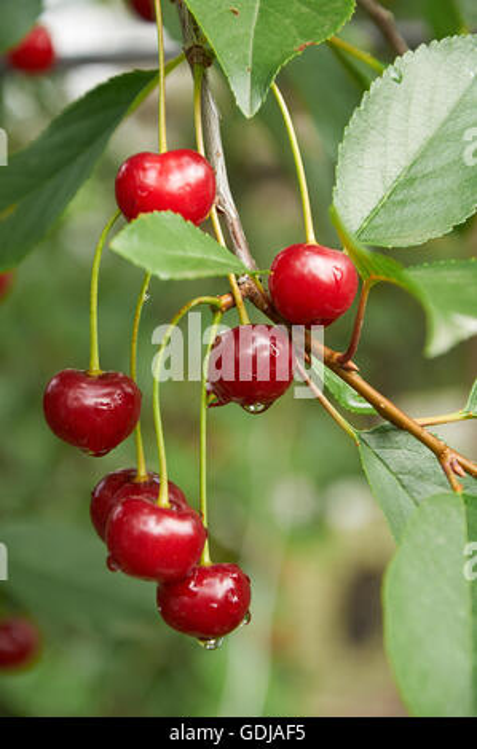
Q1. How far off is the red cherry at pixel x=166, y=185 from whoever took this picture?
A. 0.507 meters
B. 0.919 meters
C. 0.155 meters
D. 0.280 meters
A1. D

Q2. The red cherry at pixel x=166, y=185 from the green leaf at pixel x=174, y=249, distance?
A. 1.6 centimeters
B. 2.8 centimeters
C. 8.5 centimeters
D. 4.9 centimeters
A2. B

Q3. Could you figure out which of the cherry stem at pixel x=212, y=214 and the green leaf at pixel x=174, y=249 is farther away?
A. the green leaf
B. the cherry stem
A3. B

